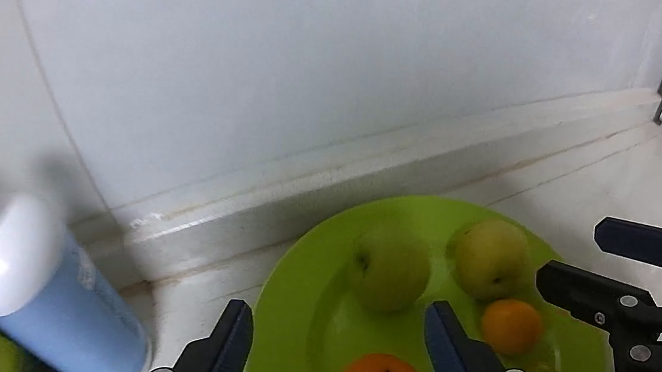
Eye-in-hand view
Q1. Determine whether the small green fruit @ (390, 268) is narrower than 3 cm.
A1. Nope.

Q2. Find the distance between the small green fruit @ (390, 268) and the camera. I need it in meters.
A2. 0.19 m.

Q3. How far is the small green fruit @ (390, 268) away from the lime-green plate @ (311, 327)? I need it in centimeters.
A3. 6 cm.

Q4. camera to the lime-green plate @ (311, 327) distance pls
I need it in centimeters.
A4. 21 cm.

